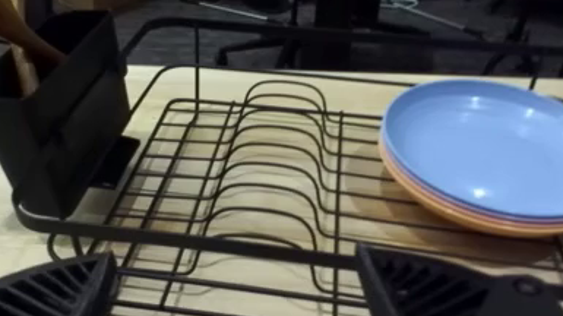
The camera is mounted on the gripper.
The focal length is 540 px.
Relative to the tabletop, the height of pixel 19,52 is 5.2 inches.
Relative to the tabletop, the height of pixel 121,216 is 0.0 inches.
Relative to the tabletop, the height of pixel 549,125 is 1.8 inches.
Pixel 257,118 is 0.0 inches above the tabletop.
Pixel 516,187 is 1.3 inches above the tabletop.
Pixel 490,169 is 1.1 inches above the tabletop.
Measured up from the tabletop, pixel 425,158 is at 1.1 inches.
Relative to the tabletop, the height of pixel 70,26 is 4.6 inches.
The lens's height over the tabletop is 11.3 inches.
